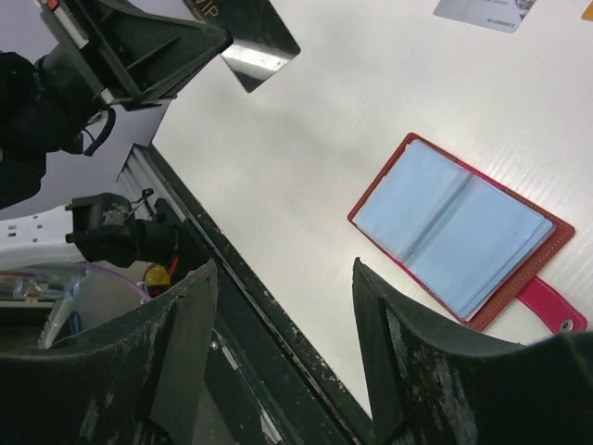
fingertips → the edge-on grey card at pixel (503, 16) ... 31.0 cm
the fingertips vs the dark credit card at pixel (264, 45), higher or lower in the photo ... lower
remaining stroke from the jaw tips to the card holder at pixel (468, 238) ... 9.3 cm
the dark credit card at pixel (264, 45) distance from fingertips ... 19.9 cm
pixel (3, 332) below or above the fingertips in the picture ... below
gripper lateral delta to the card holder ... right 14.0 cm
